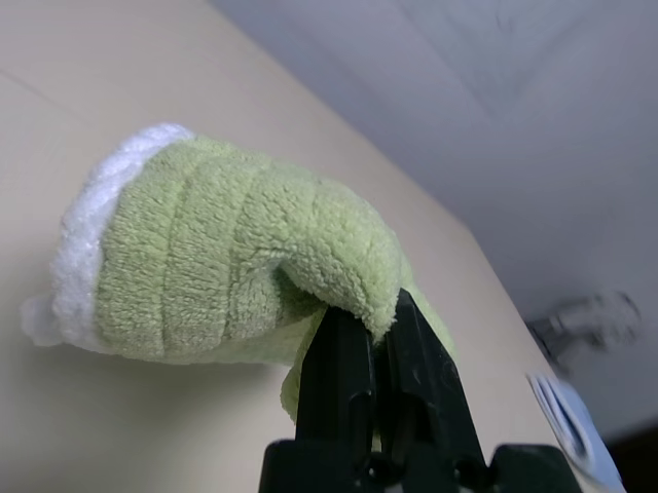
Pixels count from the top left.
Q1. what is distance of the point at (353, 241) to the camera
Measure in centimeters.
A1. 9.1 centimeters

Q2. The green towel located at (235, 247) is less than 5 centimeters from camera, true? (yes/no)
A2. no

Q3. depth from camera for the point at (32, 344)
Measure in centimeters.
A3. 17.6 centimeters

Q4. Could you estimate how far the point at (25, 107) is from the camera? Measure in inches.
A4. 10.0 inches

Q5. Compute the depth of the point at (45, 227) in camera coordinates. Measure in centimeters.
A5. 21.4 centimeters

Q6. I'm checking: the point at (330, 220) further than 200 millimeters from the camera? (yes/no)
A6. no

